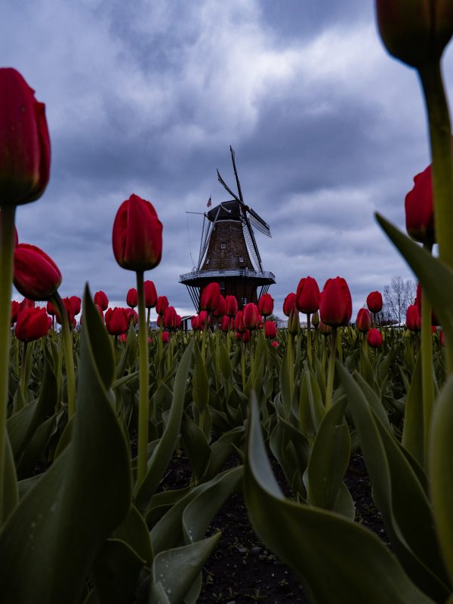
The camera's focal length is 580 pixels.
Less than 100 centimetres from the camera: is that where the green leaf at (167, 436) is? Yes
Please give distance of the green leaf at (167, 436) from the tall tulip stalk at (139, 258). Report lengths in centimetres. Straight line: 18.5 centimetres.
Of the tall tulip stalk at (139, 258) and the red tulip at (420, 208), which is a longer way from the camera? The tall tulip stalk, it's more distant.
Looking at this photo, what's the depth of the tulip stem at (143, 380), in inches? About 23.3 inches.
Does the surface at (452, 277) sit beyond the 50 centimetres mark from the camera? No
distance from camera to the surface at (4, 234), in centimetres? 39.3 centimetres from the camera.
